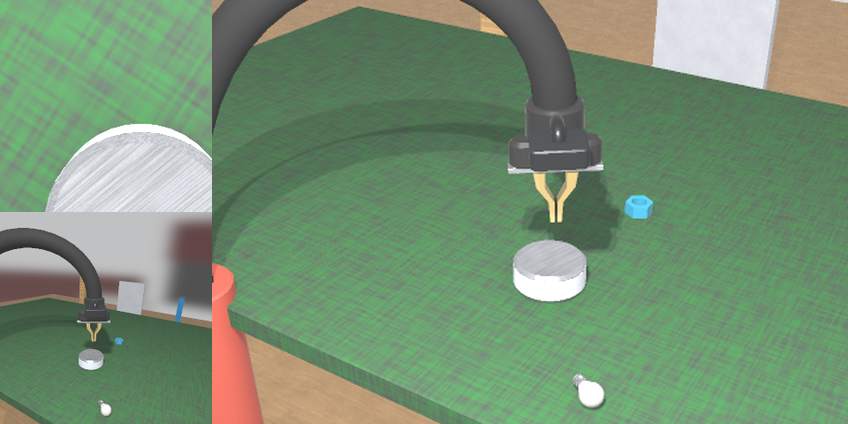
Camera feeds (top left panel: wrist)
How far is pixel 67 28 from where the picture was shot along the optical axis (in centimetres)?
19.3

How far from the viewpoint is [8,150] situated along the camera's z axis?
20.0 centimetres

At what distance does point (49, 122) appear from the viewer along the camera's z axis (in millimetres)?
198

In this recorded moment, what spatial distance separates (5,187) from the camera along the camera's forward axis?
0.664ft

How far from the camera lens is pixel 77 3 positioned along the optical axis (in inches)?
7.54
